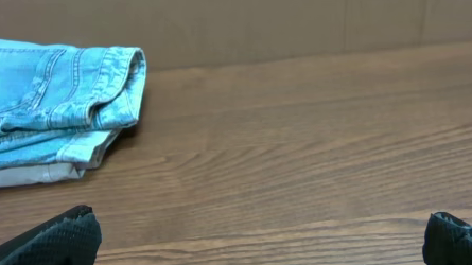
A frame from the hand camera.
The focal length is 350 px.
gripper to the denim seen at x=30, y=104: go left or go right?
Left, judging by the image.
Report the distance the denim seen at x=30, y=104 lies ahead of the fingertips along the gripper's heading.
Estimated 11.1 in.
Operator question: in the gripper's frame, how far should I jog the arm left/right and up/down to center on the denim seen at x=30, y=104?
The gripper should go 10.6 in to the left and 4.0 in down.
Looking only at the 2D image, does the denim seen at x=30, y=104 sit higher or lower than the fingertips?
The denim seen at x=30, y=104 is higher in the 2D image.
